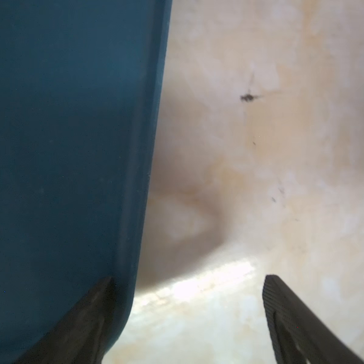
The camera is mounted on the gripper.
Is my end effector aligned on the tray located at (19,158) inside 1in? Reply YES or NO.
NO
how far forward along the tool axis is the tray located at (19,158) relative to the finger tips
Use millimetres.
17
